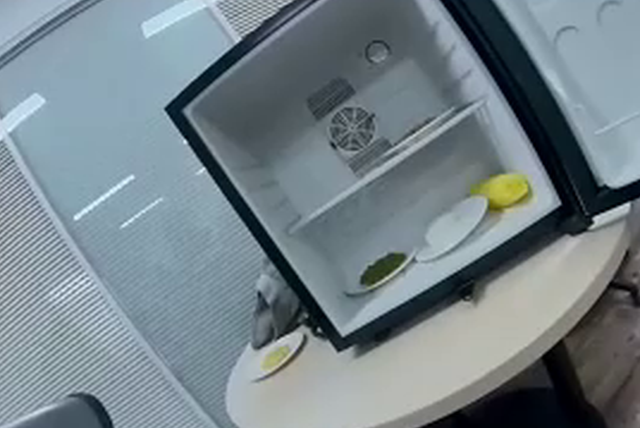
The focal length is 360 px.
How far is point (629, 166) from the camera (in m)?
0.319
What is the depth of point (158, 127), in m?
1.482
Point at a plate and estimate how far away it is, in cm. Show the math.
Position in the image: (454, 225)
Endpoints: (418, 254), (488, 201)
Size in the image = √((488 - 418)² + (254 - 201)²) = 88 px
Physical size ≈ 14.1 cm
Distance from the camera = focal length × physical size / size in the image = 360 × 14.1 / 88 = 57.7 cm
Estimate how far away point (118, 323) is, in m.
1.474
